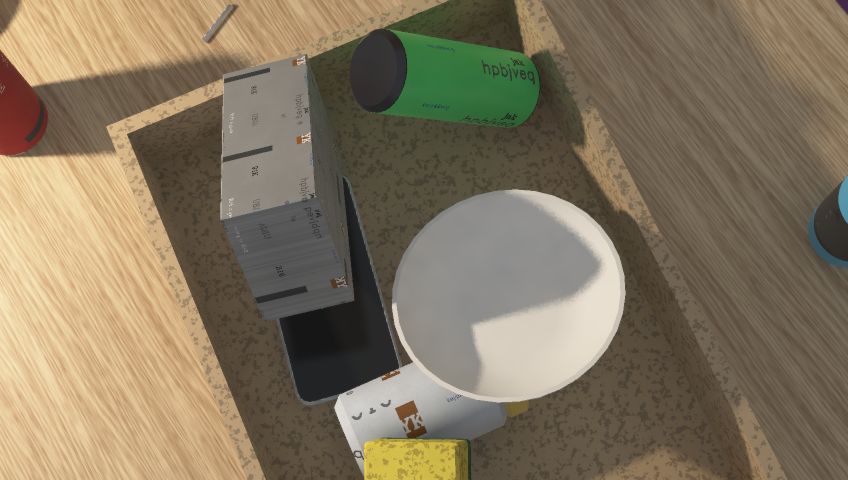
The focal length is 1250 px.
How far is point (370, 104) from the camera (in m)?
0.788
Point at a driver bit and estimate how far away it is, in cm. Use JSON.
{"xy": [217, 23], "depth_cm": 92.4}
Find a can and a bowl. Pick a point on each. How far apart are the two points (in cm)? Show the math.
Can: at (443, 79), depth ≈ 79.4 cm
Bowl: at (508, 296), depth ≈ 80.9 cm
Gap across the image ≈ 14.5 cm
Depth gap = 80.9 - 79.4 = 1.5 cm
Straight-line distance = sqrt(gap across the image^2 + depth gap^2) = sqrt(14.5^2 + 1.5^2) = 14.6 cm
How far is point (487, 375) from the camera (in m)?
0.781
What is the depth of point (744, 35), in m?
0.917
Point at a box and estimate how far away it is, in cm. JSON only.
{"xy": [284, 189], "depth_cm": 72.9}
